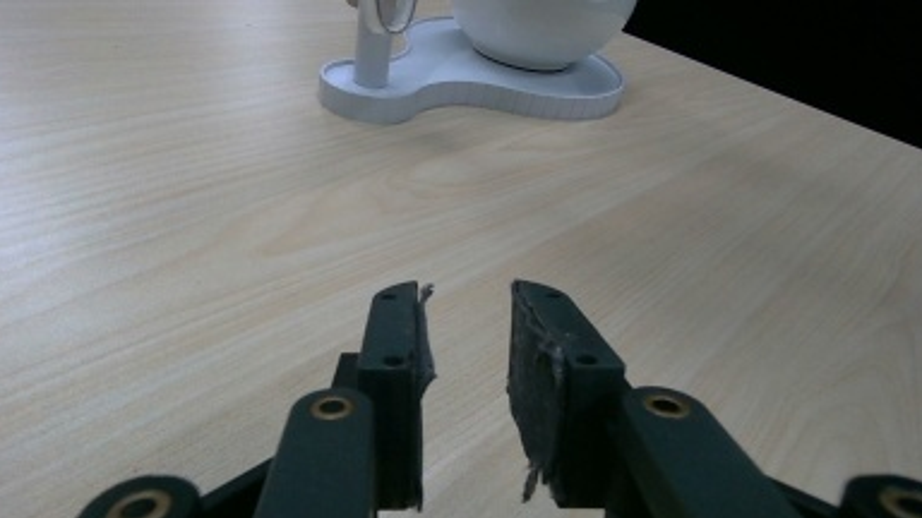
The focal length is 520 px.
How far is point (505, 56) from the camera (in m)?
0.356
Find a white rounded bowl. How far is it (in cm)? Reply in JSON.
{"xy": [541, 27], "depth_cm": 32.6}
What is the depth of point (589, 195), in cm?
27.3
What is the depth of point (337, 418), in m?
0.069
